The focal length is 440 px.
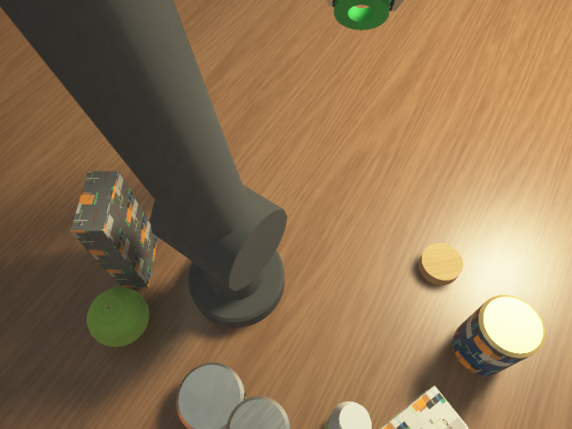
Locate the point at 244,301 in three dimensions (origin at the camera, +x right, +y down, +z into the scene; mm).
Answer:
(-58, 121, 607)

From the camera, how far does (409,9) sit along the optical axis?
0.980 metres

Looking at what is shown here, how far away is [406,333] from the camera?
61.4cm

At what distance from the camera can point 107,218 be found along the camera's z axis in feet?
1.696

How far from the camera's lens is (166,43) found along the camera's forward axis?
0.790ft

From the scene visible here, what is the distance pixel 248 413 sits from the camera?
455 millimetres

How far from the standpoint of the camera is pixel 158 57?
242mm

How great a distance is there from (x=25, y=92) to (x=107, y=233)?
0.547 meters

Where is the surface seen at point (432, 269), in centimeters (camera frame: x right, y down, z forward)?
(21.3, 8.0, 64.0)

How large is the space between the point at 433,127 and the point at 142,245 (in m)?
0.546

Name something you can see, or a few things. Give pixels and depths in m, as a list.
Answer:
- cylinder (441,264): 0.644 m
- box (115,229): 0.539 m
- can (209,396): 0.546 m

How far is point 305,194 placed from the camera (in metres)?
0.737

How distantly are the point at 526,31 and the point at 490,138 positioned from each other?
0.323 m

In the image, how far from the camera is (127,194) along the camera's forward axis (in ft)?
1.892

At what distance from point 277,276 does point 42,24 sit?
469mm

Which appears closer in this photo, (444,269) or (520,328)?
(520,328)

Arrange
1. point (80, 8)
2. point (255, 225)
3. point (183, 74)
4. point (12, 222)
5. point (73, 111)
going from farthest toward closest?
point (73, 111), point (12, 222), point (255, 225), point (183, 74), point (80, 8)

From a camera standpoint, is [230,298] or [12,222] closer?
[230,298]
